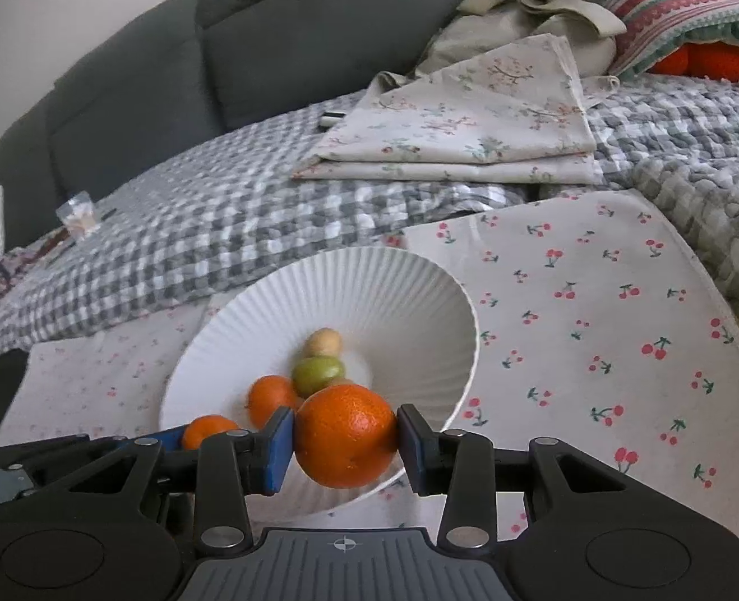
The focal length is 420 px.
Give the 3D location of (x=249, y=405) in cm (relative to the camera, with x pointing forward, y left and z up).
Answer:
(24.2, 7.3, -6.4)

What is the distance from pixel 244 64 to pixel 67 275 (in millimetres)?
564

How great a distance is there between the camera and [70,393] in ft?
1.290

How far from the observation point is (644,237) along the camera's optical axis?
241mm

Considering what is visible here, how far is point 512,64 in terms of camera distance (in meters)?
0.403

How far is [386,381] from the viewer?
0.255 m

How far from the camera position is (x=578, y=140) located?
1.023 ft

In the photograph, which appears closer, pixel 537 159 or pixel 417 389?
pixel 417 389

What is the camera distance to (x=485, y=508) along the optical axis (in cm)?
6.4

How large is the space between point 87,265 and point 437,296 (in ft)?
1.615

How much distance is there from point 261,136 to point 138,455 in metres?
0.724

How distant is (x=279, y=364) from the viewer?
0.981 feet

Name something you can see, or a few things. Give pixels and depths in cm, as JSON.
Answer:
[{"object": "cherry-print cloth", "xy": [597, 319], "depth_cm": 22.8}]

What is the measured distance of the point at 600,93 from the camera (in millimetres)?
354

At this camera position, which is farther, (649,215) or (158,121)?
(158,121)

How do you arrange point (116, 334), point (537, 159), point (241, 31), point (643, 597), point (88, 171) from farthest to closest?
point (88, 171), point (241, 31), point (116, 334), point (537, 159), point (643, 597)

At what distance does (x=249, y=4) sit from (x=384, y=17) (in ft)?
1.021

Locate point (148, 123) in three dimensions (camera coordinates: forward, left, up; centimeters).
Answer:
(84.2, 52.5, 43.2)
